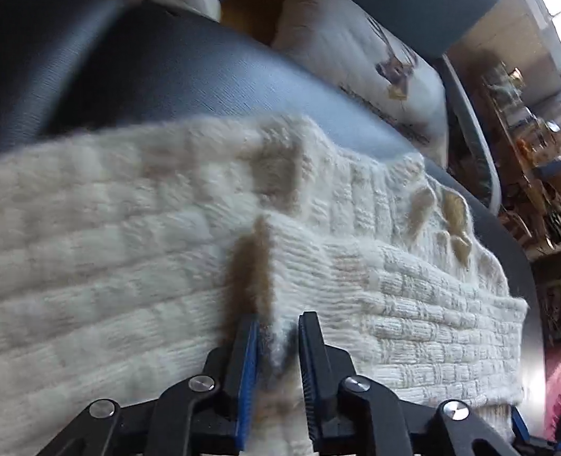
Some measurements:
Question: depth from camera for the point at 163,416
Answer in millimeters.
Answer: The camera is 64 millimeters from the point at 163,416.

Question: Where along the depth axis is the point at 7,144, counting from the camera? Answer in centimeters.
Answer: Approximately 10.9 centimeters.

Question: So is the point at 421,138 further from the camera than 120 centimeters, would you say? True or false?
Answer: false

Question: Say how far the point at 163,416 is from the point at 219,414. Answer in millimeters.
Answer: They're about 15 millimeters apart.

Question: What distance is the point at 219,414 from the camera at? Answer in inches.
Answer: The point at 219,414 sits about 2.8 inches away.

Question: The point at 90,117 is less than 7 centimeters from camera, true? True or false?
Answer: false

